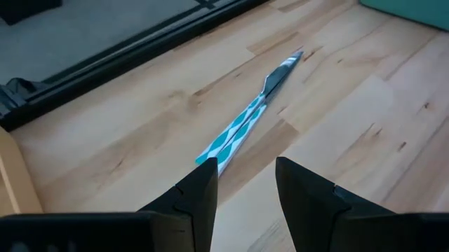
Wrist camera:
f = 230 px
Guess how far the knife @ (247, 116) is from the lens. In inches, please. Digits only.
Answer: 10.4
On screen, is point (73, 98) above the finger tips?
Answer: yes
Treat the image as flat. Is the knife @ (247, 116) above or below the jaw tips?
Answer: above
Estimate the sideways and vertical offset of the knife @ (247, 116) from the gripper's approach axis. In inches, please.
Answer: 0.5 right; 0.9 down
